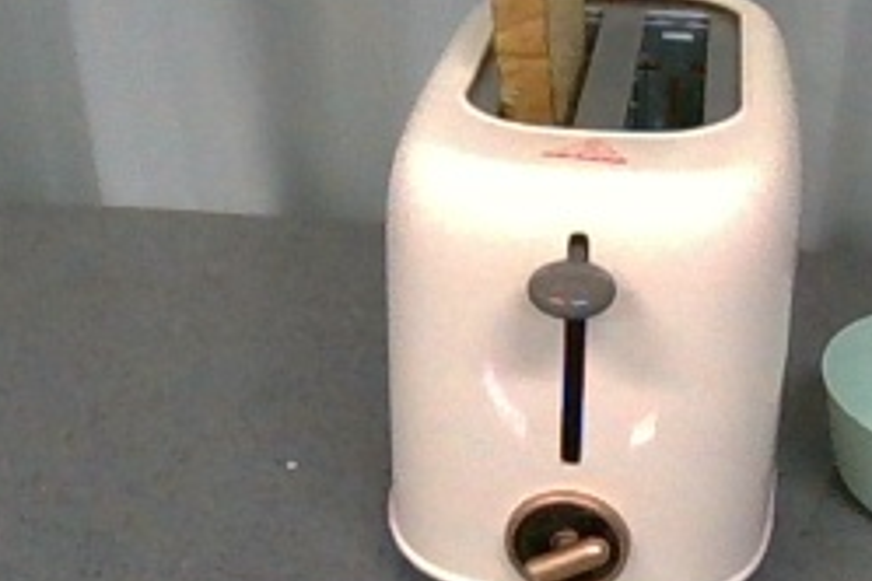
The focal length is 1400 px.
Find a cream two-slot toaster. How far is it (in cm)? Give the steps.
Position in the image: (593, 271)
Edges: (390, 297), (789, 297)
Apparent span = 789 - 390 = 399 px
True span ≈ 12.1 cm
Distance from the camera = focal length · true span / apparent span = 1400 · 12.1 / 399 = 42.5 cm
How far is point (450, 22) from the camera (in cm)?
68.0
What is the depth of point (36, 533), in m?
0.52
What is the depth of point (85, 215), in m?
0.77
